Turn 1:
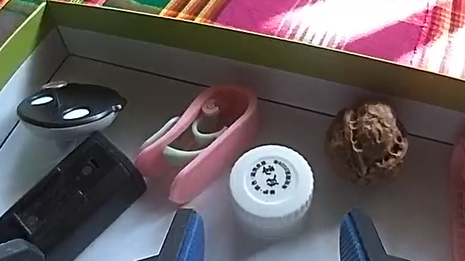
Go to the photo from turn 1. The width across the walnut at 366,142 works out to 2.5 cm.
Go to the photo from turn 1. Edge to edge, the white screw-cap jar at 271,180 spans 2.6 cm.
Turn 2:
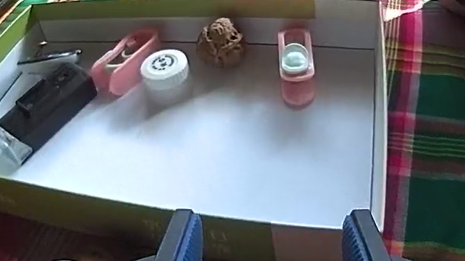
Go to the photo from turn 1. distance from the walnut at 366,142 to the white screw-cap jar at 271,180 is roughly 3.2 cm
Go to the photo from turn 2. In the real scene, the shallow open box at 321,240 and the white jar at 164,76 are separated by 12.9 cm, point to point.
